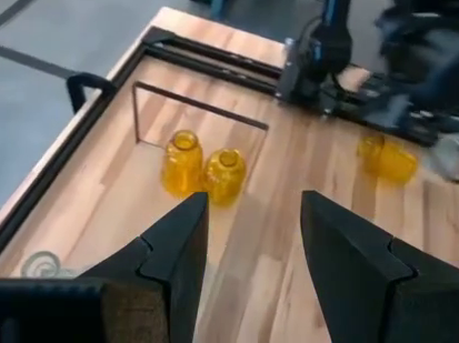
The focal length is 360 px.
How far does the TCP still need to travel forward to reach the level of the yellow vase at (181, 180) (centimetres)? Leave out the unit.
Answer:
38.5
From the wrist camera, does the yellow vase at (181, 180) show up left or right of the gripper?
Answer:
left
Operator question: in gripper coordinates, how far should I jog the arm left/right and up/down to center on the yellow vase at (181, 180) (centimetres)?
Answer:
7.8 to the left, then 17.3 down
